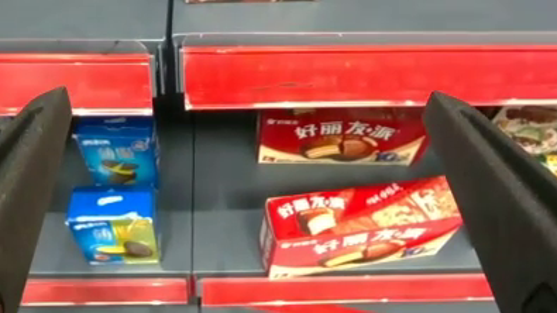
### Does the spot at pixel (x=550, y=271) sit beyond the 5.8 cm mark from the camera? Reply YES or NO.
YES.

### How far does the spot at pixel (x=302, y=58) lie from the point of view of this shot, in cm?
30.2 cm.

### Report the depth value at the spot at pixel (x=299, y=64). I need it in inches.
12.0 in.

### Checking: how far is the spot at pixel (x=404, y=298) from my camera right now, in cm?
69.8 cm.

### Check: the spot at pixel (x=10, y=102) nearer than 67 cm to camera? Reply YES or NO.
YES.

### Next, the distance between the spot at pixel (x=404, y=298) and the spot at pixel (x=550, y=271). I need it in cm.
65.1 cm.

